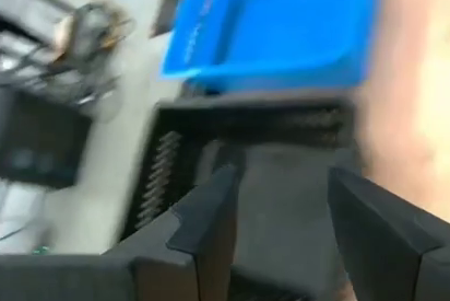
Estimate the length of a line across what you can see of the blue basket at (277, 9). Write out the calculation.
Physical size ≈ 14.8 cm
Edges: (179, 7), (376, 7)
Apparent size = 376 − 179 = 197 px
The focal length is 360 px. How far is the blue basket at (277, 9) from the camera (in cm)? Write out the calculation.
Distance from the camera = focal length × physical size / apparent size = 360 × 14.8 / 197 = 27.0 cm
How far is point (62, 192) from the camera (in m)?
2.124
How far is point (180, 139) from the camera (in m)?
0.265
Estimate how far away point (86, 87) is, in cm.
229.4
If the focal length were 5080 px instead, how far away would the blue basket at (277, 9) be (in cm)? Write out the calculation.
Distance from the camera = focal length × physical size / apparent size = 5080 × 14.8 / 197 = 381.6 cm
